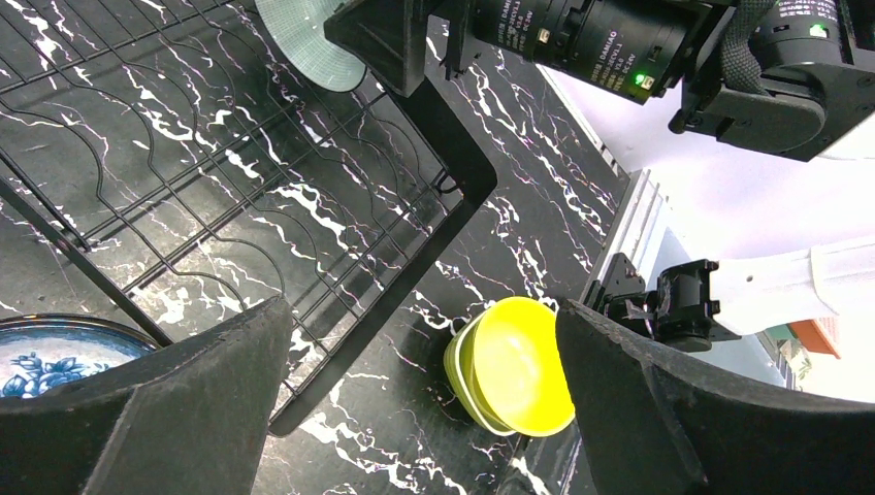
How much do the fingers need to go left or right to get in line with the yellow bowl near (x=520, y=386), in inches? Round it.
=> Right 3 inches.
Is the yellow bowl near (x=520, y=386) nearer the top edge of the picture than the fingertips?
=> No.
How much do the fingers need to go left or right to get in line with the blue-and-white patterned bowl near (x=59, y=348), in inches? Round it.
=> Left 6 inches.
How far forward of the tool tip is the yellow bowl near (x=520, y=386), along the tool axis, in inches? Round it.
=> 3 inches.
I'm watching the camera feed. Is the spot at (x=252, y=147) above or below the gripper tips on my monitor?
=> Above.
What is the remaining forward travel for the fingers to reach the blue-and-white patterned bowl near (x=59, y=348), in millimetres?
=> 12 millimetres.
